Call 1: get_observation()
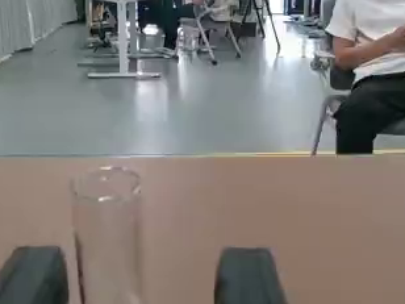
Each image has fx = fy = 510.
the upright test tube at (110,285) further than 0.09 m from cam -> Yes
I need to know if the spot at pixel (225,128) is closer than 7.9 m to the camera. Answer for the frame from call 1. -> Yes
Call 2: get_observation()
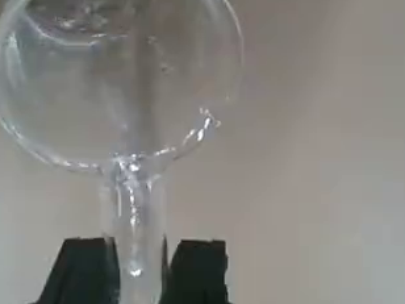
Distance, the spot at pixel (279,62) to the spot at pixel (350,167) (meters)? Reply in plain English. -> 0.10 m
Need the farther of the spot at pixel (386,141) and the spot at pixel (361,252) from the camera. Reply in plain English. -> I think the spot at pixel (361,252).
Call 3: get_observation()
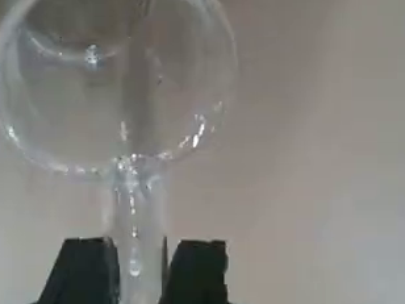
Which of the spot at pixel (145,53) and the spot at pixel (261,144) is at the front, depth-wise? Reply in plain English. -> The spot at pixel (145,53), I think.
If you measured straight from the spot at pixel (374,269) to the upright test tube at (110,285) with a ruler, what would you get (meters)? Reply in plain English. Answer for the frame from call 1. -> Roughly 0.33 m.
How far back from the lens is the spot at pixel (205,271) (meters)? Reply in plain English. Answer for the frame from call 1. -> Roughly 0.41 m.
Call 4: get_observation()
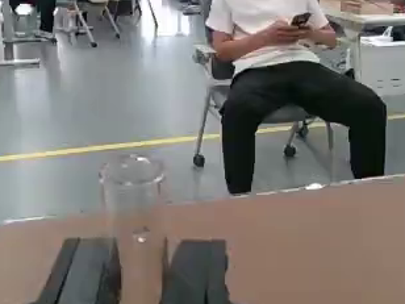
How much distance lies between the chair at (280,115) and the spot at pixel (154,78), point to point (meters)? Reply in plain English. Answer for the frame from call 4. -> Estimated: 2.15 m.
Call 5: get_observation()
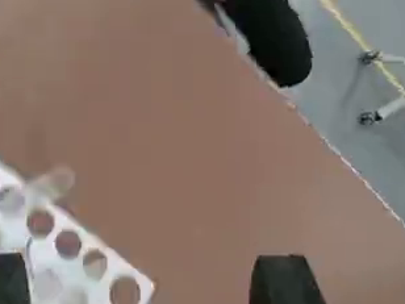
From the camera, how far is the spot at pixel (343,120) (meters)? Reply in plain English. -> I'd say 2.56 m.
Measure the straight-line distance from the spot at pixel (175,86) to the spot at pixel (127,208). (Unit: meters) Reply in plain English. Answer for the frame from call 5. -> I get 0.19 m.
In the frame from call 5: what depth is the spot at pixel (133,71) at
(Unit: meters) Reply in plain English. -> Close to 0.63 m.
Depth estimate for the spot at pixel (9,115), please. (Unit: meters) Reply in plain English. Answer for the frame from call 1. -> Around 3.49 m.
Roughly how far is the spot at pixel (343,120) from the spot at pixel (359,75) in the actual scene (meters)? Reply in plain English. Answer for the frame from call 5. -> I get 0.42 m.
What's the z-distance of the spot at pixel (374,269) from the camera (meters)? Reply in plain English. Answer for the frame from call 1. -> Roughly 0.42 m.
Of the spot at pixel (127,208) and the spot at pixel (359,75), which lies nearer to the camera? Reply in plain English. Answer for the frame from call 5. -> Pretty sure it's the spot at pixel (127,208).
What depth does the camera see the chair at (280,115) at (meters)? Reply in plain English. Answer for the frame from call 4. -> About 2.02 m.
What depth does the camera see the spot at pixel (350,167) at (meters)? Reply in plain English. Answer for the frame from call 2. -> 0.34 m, roughly.
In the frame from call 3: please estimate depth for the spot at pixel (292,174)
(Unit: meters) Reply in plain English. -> The depth is 0.33 m.
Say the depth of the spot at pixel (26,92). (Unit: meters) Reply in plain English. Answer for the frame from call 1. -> It's about 4.08 m away.
